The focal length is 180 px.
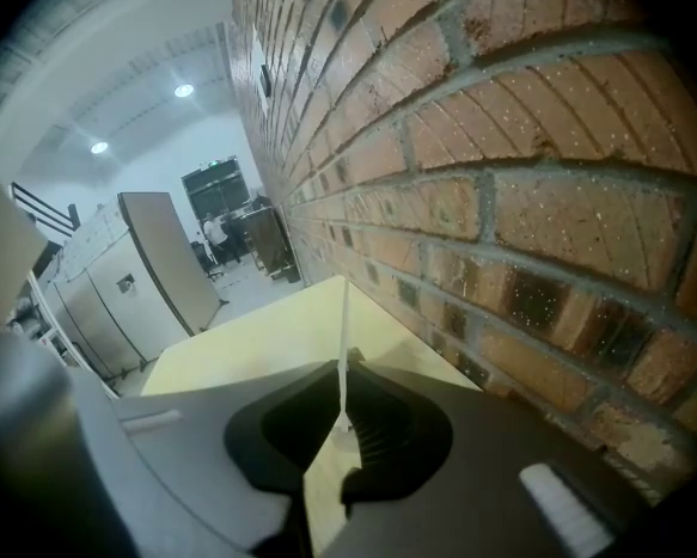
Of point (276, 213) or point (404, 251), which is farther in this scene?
point (276, 213)

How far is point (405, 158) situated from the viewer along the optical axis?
0.145 meters

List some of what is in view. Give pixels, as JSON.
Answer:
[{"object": "card", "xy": [346, 313]}]

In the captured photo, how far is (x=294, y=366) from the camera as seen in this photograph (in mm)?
277

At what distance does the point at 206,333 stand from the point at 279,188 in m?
1.092

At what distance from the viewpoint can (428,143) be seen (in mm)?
117

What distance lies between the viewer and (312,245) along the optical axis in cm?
80.6

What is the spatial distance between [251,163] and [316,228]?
559.7cm

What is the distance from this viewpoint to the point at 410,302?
0.253 metres

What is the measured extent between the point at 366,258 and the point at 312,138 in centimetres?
27.0

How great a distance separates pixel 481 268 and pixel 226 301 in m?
3.117

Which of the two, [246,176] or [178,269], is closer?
[178,269]

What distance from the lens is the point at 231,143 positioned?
12.559ft

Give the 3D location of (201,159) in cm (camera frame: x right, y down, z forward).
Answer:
(-402.4, -325.6, 349.2)

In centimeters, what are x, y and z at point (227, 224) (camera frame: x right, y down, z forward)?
(-362.5, -163.6, 464.9)

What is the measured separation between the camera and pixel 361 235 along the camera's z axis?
1.009 feet

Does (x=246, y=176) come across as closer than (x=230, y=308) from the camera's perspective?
No

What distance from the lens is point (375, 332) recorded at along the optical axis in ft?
0.995
